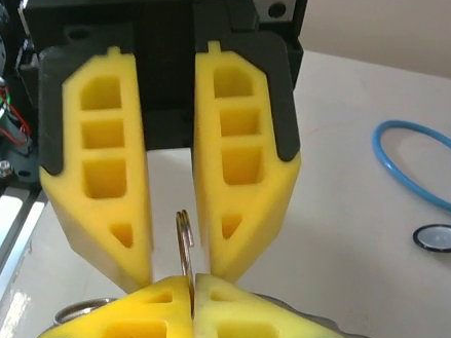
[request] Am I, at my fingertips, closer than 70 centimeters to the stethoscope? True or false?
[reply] True
